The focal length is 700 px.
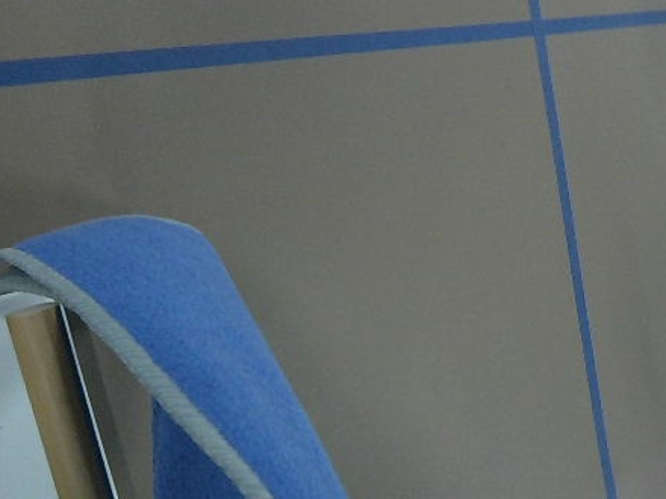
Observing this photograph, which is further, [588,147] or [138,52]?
[588,147]

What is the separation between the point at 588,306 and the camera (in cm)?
49.2

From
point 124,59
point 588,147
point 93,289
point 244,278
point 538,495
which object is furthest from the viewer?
point 588,147

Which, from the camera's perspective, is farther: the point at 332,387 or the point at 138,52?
the point at 332,387

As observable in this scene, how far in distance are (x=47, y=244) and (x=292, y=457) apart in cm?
9.2

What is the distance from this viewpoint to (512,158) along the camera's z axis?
0.45 metres

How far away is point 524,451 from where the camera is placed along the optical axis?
452 millimetres

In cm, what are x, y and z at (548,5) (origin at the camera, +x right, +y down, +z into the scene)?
(14.2, -16.1, 47.5)

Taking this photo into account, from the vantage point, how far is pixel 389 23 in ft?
1.31

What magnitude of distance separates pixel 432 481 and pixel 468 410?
49mm

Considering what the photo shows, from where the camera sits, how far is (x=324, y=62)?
0.37 m

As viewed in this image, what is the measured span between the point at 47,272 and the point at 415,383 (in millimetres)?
266

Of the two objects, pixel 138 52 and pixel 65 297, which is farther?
pixel 138 52

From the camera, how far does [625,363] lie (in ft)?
1.69

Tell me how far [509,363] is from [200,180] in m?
0.23

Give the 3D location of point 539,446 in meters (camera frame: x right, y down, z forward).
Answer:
(0.136, 0.130, 0.461)

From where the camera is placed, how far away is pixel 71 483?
29.2 cm

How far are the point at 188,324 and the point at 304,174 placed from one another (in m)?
0.20

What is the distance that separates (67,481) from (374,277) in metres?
0.19

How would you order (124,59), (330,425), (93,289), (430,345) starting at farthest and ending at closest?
(430,345)
(330,425)
(124,59)
(93,289)

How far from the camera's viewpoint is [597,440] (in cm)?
49.5

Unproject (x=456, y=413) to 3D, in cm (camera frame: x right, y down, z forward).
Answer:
(7.4, 9.9, 42.0)

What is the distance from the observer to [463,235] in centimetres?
42.7
